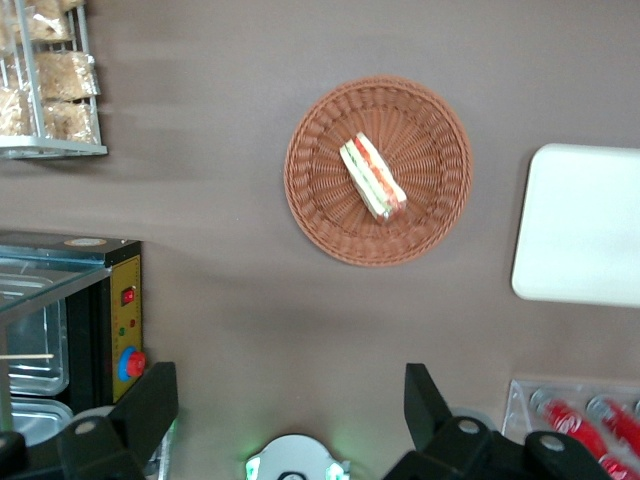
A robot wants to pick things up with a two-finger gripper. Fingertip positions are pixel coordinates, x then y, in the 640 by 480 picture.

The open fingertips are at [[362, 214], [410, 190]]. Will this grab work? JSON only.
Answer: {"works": true}

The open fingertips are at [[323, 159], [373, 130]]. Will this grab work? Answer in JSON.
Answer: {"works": false, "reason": "slips"}

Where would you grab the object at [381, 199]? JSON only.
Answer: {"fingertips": [[354, 197], [396, 168]]}

